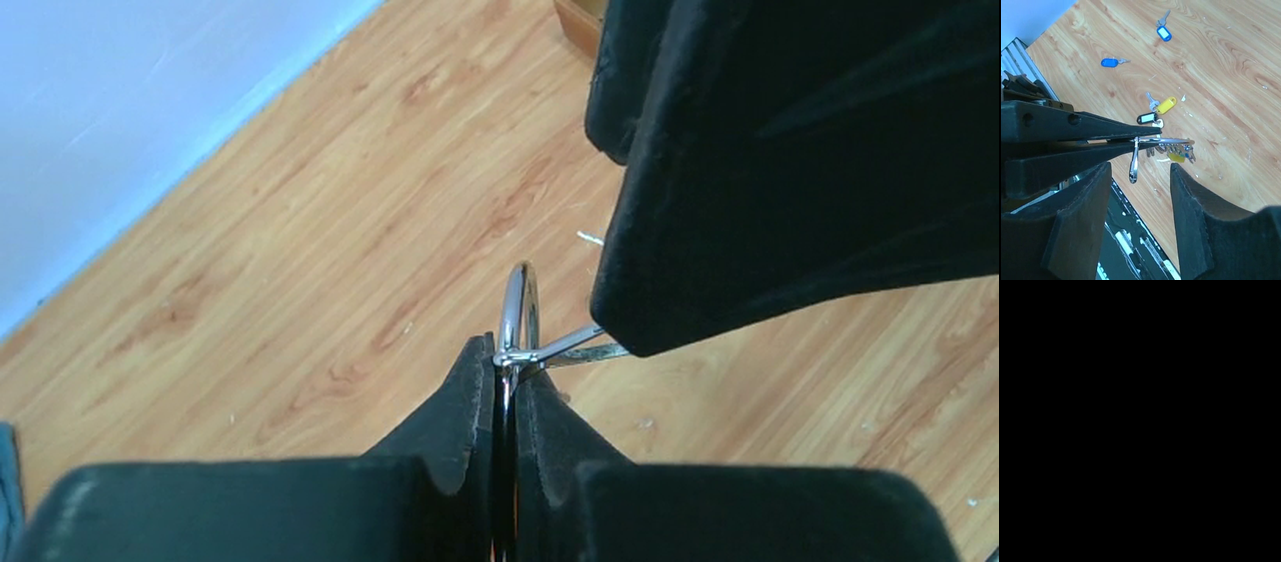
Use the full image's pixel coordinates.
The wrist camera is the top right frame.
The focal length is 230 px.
does the tool need to go right to center on the key tags at x=1166, y=105
Answer:
Yep
What distance is the key tags at x=1166, y=105 from the camera at, in cm? Digits only.
Answer:
49.2
